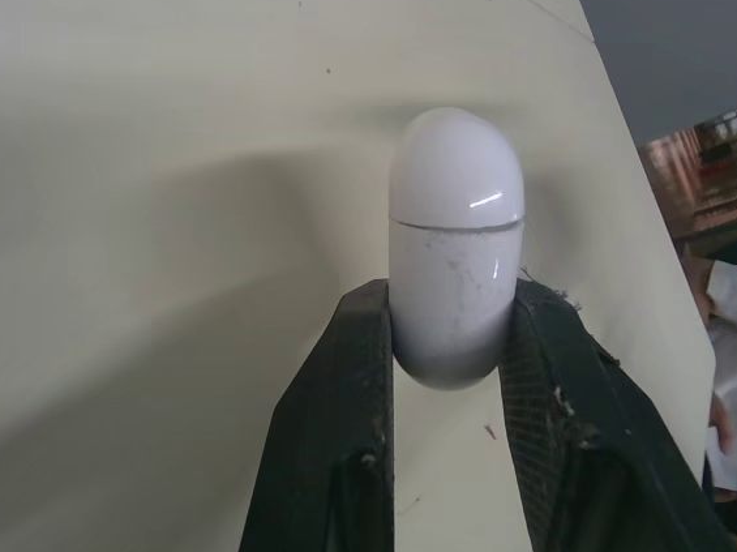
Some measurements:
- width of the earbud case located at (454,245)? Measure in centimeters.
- 2 cm
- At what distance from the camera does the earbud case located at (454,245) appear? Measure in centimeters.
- 7 cm
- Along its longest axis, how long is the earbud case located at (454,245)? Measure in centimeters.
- 4 cm
